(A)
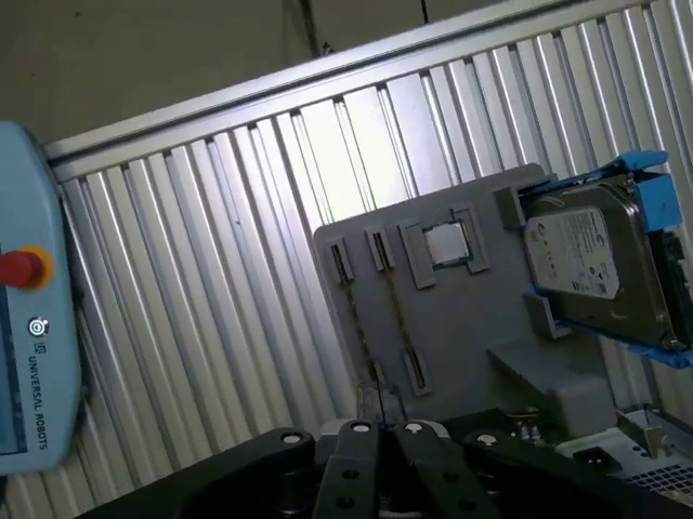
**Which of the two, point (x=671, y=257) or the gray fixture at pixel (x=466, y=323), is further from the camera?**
I'd go with the gray fixture at pixel (x=466, y=323).

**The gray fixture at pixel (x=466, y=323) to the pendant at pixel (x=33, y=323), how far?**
It's about 0.362 m.

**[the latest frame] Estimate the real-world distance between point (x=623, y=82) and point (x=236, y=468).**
Looks like 0.432 m.

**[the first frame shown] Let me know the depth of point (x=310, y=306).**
Roughly 0.379 m.

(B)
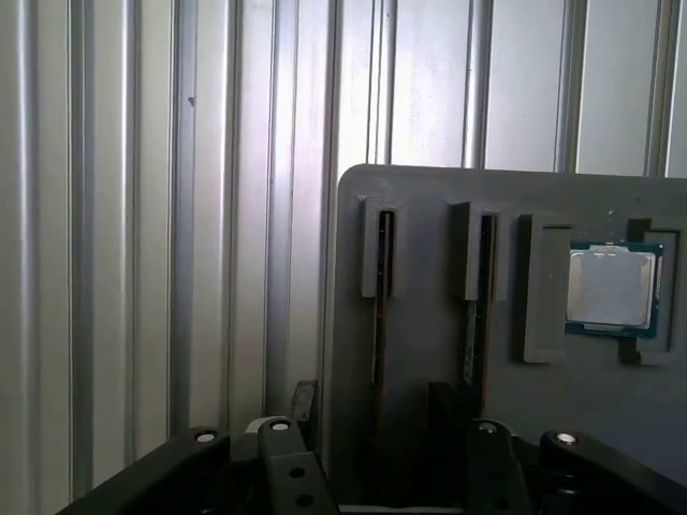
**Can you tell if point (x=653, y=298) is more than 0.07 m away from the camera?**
Yes

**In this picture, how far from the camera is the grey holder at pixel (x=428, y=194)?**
It's roughly 0.164 m from the lens.

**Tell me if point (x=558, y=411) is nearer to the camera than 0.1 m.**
No

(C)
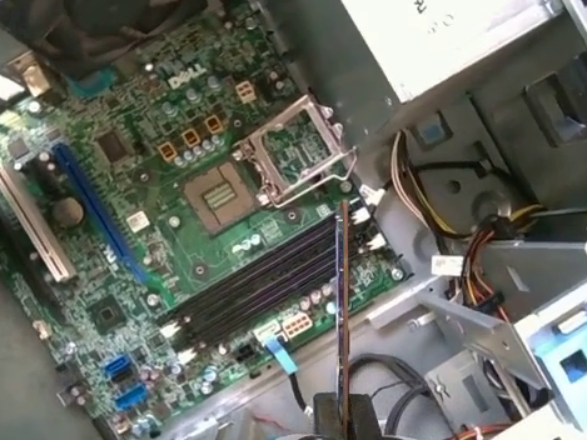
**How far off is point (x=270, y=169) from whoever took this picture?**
Maybe 0.343 m.

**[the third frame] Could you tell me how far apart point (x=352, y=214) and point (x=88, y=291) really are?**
It's about 0.191 m.

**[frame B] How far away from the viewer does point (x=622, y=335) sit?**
About 0.164 m from the camera.

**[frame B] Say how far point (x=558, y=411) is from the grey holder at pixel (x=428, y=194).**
They're about 0.104 m apart.

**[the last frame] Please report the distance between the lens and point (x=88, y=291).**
About 0.345 m from the camera.

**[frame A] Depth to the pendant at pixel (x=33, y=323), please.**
0.348 m or so.

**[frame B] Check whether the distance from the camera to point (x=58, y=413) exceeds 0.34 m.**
No

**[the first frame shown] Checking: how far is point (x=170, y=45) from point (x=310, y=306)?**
1.078 m

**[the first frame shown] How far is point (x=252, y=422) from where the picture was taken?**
Close to 0.384 m.

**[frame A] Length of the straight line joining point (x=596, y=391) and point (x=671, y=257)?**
Just about 0.082 m.

